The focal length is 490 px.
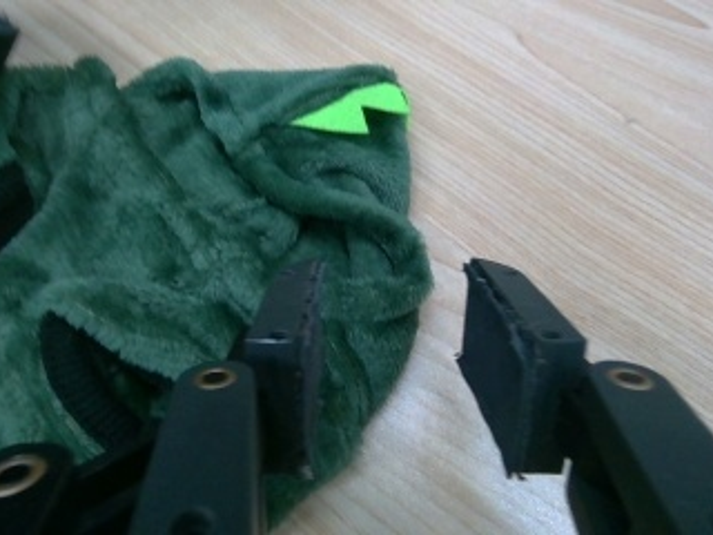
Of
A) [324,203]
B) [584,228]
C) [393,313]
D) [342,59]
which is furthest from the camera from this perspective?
[342,59]

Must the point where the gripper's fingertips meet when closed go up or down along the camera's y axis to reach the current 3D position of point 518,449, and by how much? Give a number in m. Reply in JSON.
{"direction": "down", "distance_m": 0.023}

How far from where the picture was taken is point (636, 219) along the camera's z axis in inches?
6.20

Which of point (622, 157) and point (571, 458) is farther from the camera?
point (622, 157)

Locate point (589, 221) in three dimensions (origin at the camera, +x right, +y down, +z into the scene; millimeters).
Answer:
(76, -15, 158)

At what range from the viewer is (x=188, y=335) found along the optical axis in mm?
99

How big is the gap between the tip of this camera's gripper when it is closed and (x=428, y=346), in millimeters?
36

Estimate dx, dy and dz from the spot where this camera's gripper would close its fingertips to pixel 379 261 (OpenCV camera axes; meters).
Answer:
(-0.002, -0.008, 0.016)

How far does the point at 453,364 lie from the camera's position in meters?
0.139

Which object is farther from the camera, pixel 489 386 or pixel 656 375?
pixel 489 386

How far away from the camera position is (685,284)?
147 mm

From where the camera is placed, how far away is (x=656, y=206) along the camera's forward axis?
0.523 feet

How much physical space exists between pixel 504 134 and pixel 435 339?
8.2cm

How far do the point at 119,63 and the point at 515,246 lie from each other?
6.96 inches

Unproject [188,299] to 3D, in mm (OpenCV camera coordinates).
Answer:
(-37, 7, 108)

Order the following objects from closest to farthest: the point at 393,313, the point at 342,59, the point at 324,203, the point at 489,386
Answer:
the point at 489,386
the point at 393,313
the point at 324,203
the point at 342,59

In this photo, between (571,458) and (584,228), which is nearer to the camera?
(571,458)

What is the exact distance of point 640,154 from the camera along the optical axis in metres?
0.168

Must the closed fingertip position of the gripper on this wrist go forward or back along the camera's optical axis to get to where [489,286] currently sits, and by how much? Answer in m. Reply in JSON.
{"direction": "back", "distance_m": 0.020}

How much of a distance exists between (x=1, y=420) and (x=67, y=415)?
0.60 inches

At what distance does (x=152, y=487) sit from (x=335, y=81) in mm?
144

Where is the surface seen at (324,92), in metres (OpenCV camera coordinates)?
(-0.011, -0.059, 0.162)

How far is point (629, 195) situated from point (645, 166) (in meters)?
0.014

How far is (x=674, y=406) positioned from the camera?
0.062 metres

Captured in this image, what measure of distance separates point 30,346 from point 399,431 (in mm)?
90

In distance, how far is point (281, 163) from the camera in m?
0.151

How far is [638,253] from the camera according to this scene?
0.499ft
